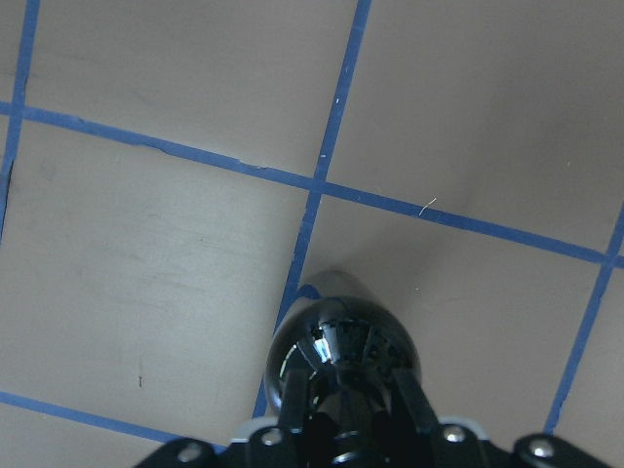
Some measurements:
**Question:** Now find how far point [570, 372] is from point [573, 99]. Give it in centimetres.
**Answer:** 22.0

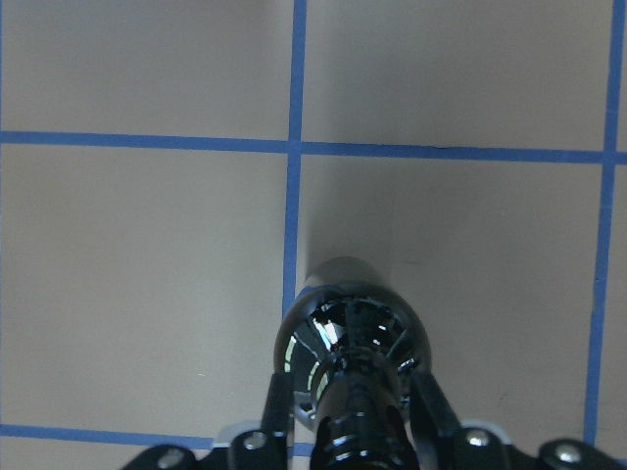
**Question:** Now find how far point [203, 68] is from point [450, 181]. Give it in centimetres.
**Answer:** 21.0

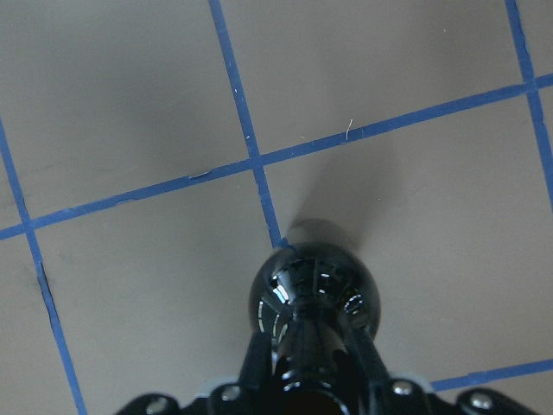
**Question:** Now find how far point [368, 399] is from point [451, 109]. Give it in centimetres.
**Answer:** 29.5

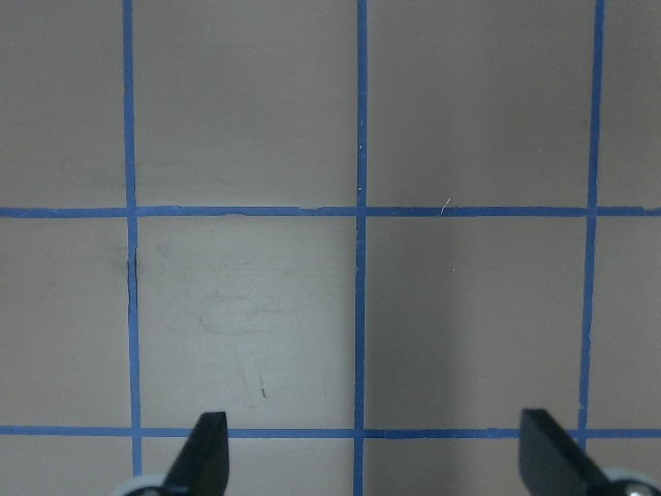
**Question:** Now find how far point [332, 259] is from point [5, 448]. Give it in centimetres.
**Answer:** 41.2

